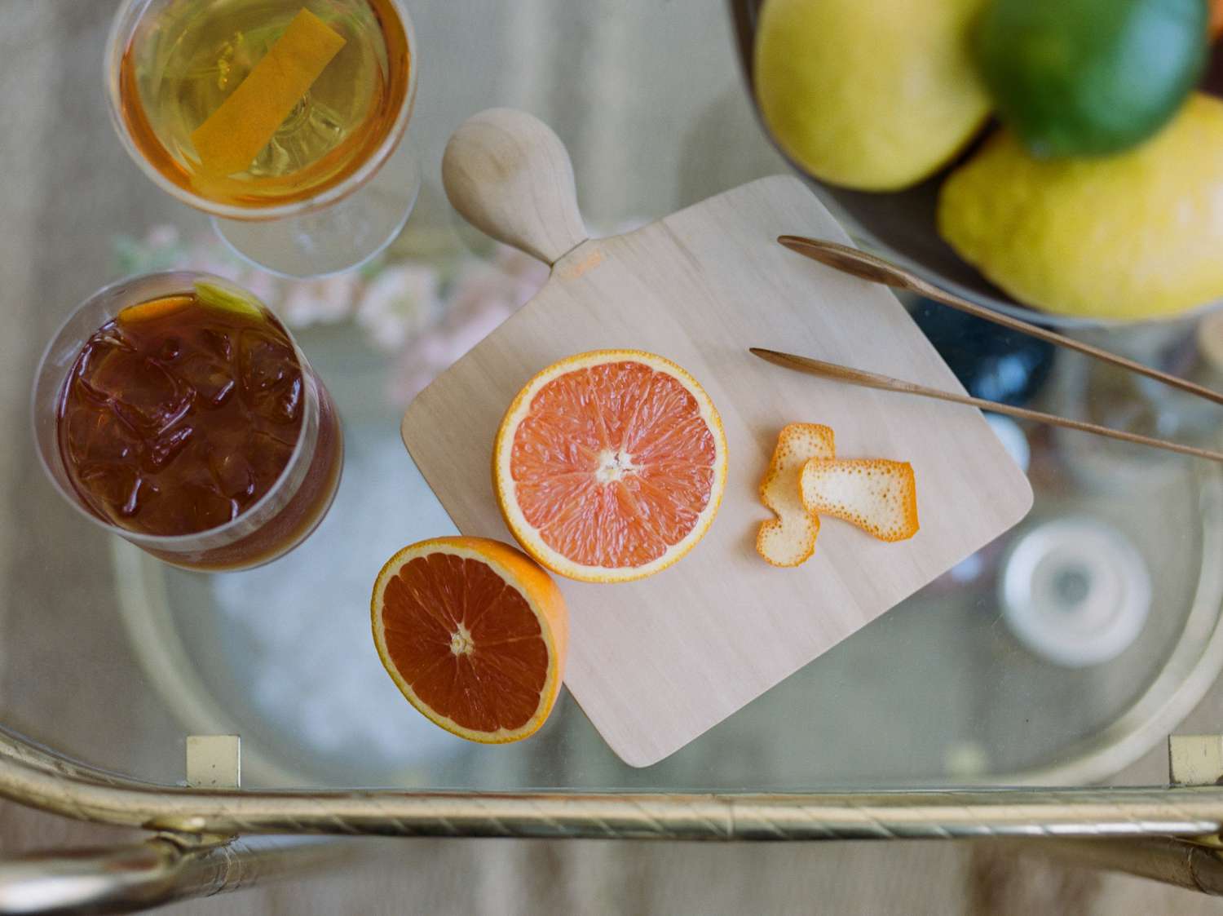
- Need depth of the amber cocktail at pixel 188,422 from the camera.
- approx. 0.478 m
- What's the depth to pixel 748,277?
- approx. 0.511 m
- Q: distance between the amber cocktail at pixel 188,422 and the ice cube at pixel 139,391?
- approx. 0.018 m
- Is the grapefruit slice at pixel 611,465 nearer than 0.8 m to the camera or not? Reply YES or NO.
- YES
- If you stretched a string from the orange peel strip at pixel 266,95 straight to the grapefruit slice at pixel 611,465, how long would it be?
- approx. 0.153 m
- So how far away from us is the orange peel strip at pixel 266,95 in this picture?
- approx. 0.479 m
- How far into the scene is the ice cube at pixel 139,391, counting from the camera?
- approx. 0.478 m
